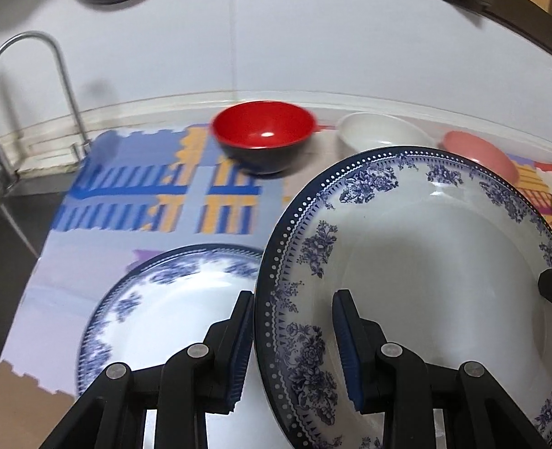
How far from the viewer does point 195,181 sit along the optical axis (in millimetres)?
324

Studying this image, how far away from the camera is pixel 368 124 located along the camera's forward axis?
346 mm

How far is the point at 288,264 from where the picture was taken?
0.123 meters

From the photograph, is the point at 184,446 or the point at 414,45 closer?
the point at 184,446

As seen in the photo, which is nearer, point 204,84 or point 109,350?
point 109,350

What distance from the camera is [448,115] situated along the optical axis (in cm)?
37.6

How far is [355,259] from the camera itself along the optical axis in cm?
13.5

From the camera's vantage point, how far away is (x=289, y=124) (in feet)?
1.096

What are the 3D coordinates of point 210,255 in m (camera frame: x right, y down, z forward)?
(-0.056, 0.026, 0.233)

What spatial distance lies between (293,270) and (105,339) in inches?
6.74

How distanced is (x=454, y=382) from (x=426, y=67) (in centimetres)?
42.2

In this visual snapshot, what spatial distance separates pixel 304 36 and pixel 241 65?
0.314 feet

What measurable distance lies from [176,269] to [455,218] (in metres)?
0.216

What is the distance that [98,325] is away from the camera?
0.608 feet

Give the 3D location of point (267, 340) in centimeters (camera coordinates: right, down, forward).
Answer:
(-0.4, 4.5, 10.4)

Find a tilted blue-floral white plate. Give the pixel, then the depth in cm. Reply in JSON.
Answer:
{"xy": [425, 264], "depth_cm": 14.1}

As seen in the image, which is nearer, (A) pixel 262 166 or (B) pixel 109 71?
(A) pixel 262 166

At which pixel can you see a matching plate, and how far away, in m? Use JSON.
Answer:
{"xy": [179, 313], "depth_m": 0.209}

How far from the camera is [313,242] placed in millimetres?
132
